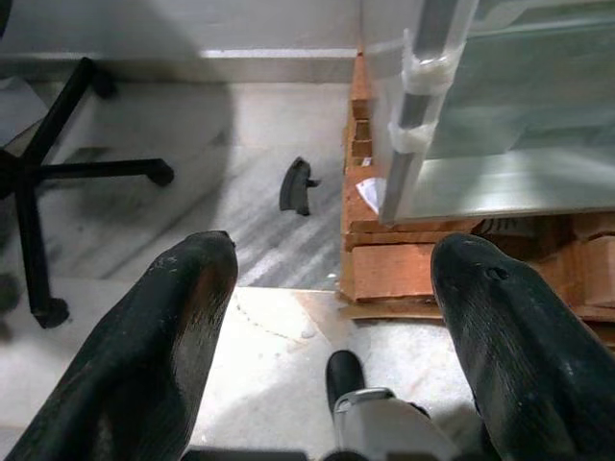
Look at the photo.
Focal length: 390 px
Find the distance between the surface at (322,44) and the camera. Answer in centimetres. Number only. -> 79.5
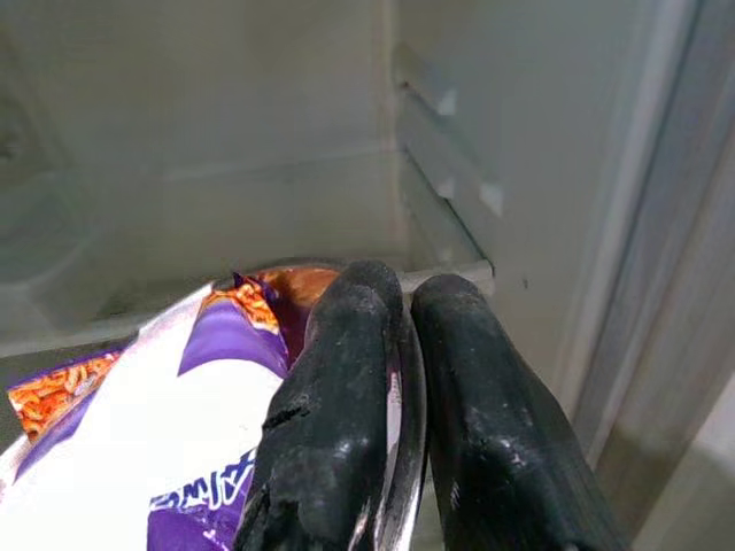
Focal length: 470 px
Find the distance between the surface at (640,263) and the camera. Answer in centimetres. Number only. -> 16.2
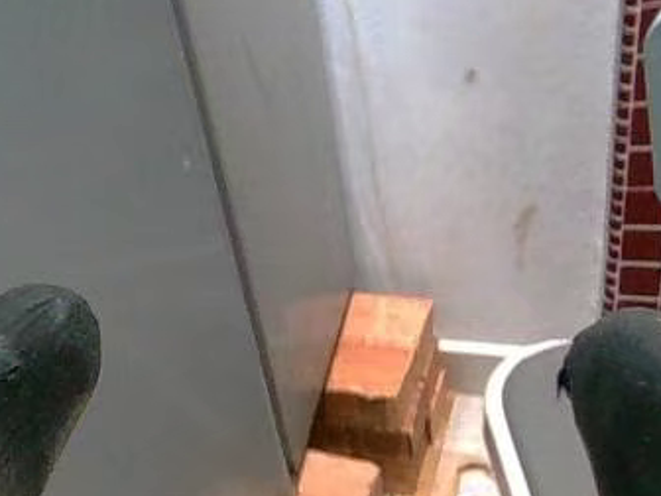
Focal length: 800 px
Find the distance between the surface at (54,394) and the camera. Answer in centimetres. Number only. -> 8.4
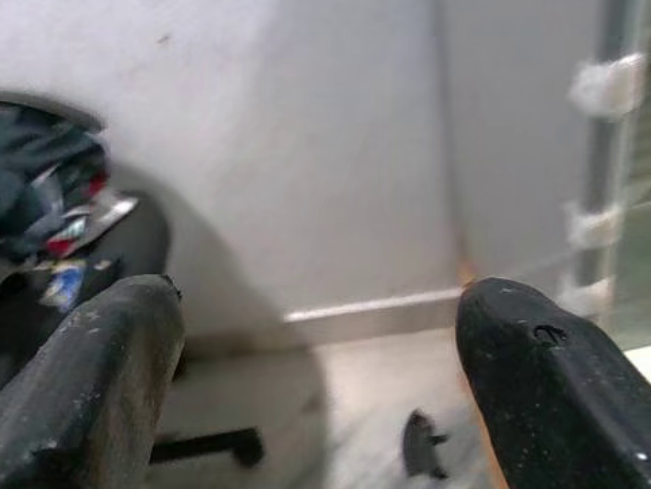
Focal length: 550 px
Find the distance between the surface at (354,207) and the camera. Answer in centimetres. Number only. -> 97.7
